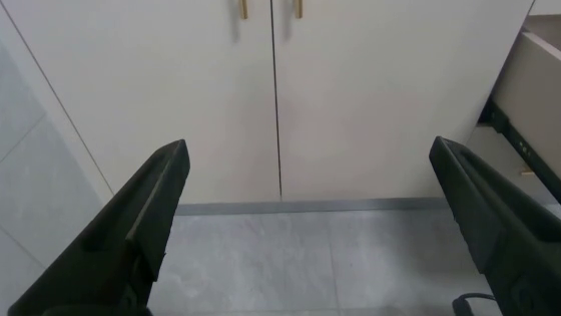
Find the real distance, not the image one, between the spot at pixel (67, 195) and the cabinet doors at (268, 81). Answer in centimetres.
47.4 cm
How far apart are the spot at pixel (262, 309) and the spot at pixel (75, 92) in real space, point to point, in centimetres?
60.0 cm
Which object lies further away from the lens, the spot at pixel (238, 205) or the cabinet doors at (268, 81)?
The spot at pixel (238, 205)
